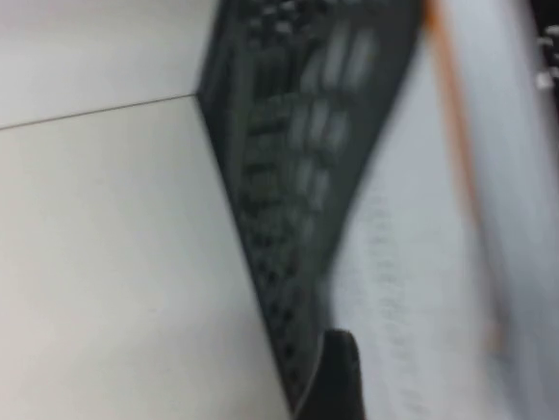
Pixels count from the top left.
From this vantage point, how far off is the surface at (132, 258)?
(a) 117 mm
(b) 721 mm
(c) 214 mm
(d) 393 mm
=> d
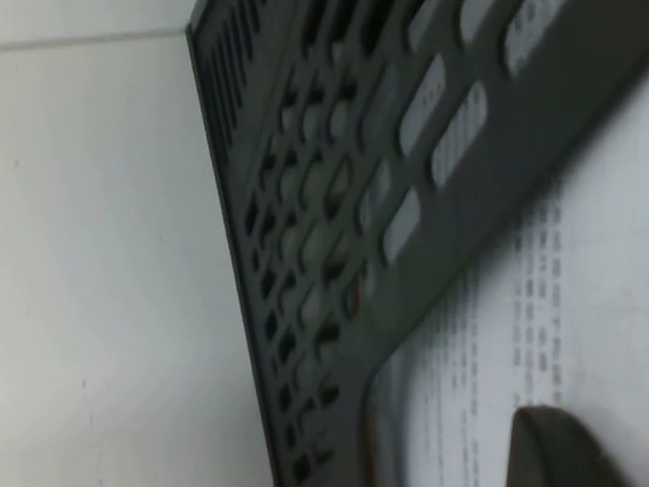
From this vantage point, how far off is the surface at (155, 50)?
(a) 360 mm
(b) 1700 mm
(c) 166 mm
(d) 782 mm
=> a
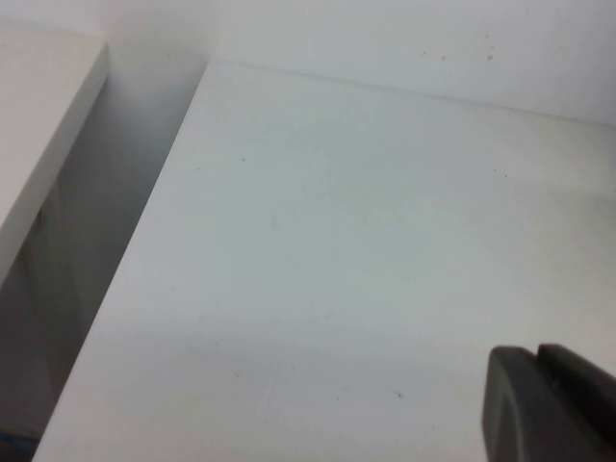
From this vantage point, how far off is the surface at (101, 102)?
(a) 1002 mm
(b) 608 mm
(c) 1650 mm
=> b
